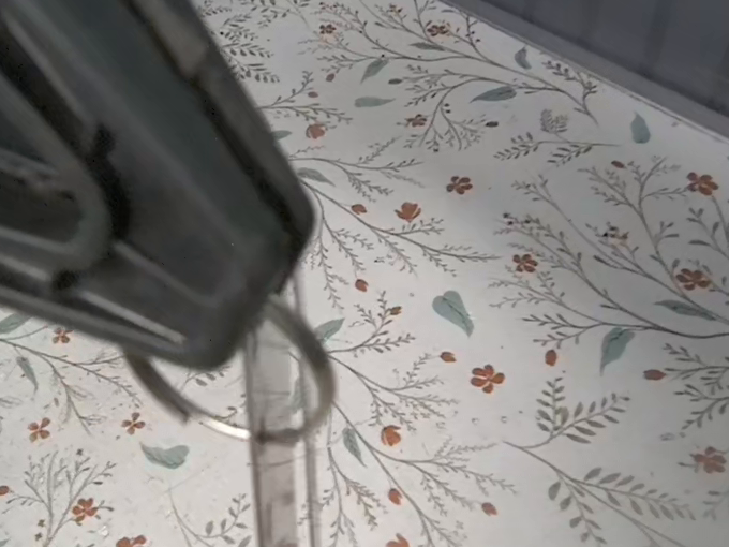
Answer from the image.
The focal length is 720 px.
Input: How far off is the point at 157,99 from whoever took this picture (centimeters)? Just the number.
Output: 5.2
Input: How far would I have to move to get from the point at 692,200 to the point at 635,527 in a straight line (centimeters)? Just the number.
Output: 21.1
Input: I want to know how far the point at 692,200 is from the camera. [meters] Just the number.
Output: 0.470
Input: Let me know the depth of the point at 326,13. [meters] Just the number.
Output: 0.636
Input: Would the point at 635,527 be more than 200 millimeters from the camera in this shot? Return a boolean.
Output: True
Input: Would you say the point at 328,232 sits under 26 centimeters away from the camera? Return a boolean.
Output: False
